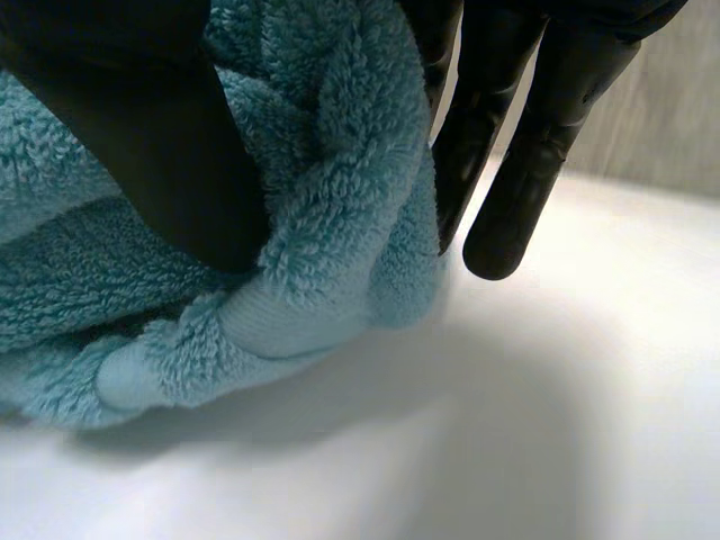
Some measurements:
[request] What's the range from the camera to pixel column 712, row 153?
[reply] The camera is 454 millimeters from pixel column 712, row 153.
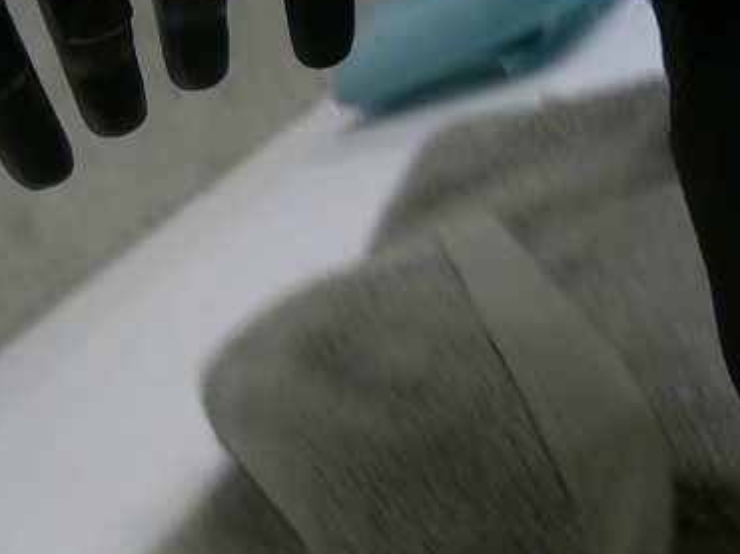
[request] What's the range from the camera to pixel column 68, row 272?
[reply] The camera is 676 millimeters from pixel column 68, row 272.
